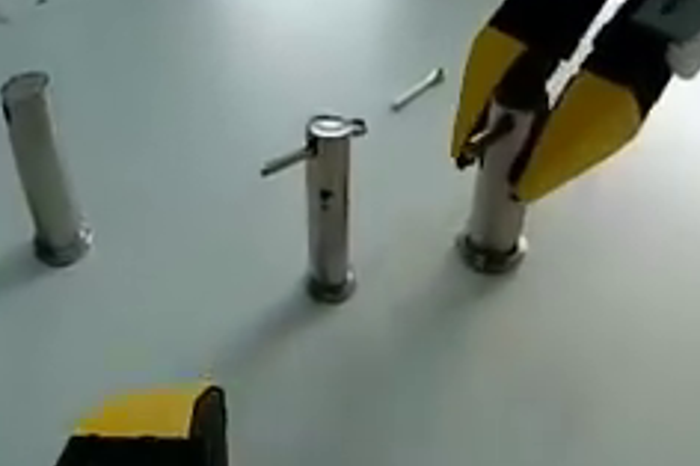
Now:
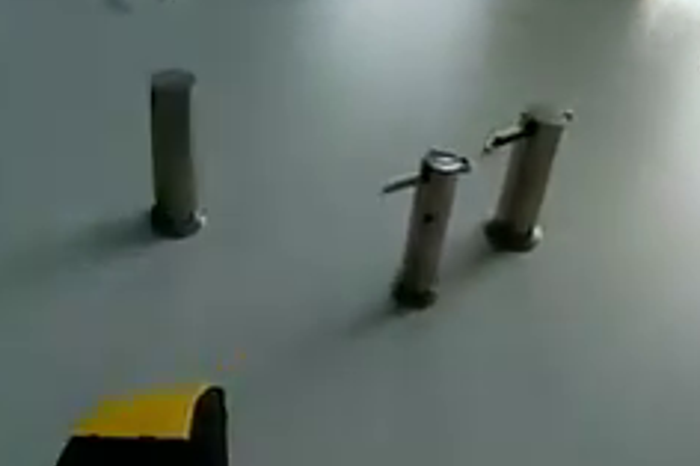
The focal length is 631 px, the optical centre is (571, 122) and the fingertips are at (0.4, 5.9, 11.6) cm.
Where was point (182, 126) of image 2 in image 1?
[43, 137]
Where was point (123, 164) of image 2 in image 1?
[2, 193]
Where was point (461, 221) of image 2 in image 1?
[373, 198]
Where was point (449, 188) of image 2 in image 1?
[342, 157]
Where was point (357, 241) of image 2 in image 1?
[259, 235]
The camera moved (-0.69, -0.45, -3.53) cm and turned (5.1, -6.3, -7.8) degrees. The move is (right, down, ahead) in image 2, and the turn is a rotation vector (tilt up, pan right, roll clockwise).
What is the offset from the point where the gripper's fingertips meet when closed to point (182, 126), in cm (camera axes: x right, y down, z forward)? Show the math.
Same point in image 1: (43, 137)
Lens distortion: too large to triangulate
Depth ≈ 20.1 cm
Right of the camera ≈ -14.4 cm
Down from the camera ≈ 0.1 cm
Offset = (right, down, depth) - fingertips = (-14.4, 0.1, 20.1) - (0.4, 5.9, 11.6) = (-14.8, -5.8, 8.5) cm
Between the fingers? no
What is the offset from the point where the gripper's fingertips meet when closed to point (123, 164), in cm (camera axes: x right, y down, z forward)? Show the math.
Same point in image 1: (2, 193)
Lens distortion: too large to triangulate
Depth ≈ 23.9 cm
Right of the camera ≈ -20.9 cm
Down from the camera ≈ 1.9 cm
Offset = (right, down, depth) - fingertips = (-20.9, 1.9, 23.9) - (0.4, 5.9, 11.6) = (-21.3, -4.0, 12.3) cm
Between the fingers? no
